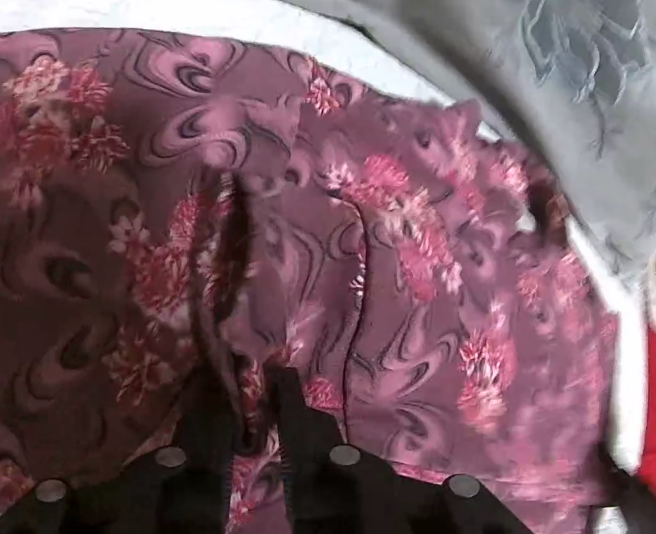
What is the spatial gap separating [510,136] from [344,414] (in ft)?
0.92

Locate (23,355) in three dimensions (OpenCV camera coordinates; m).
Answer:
(-0.084, 0.025, 0.084)

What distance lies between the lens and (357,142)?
0.17 metres

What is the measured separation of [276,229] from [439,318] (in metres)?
0.09

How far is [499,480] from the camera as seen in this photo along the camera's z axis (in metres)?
0.18

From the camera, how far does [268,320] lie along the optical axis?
0.12m

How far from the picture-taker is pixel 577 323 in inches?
11.02

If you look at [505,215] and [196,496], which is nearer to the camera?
[196,496]

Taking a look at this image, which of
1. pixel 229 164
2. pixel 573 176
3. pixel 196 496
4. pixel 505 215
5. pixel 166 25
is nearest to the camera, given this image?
pixel 196 496

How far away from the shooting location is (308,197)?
0.492 feet

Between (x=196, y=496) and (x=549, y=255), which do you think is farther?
(x=549, y=255)

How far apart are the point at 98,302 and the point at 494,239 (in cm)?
20.4

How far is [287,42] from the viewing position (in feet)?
0.66

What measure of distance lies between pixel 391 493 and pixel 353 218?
0.11 meters

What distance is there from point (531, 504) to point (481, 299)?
0.478ft

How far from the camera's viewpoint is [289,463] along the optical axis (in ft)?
0.25

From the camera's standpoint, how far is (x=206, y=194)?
0.13 meters

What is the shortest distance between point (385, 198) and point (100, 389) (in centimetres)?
13.7

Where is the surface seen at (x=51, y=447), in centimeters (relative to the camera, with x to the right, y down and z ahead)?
(-7.5, 5.1, 8.0)

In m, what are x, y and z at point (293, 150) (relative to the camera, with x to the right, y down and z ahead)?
(-0.013, -0.047, 0.152)

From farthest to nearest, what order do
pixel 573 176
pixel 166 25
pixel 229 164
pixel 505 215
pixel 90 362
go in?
1. pixel 573 176
2. pixel 505 215
3. pixel 166 25
4. pixel 229 164
5. pixel 90 362

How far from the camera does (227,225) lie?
0.13m
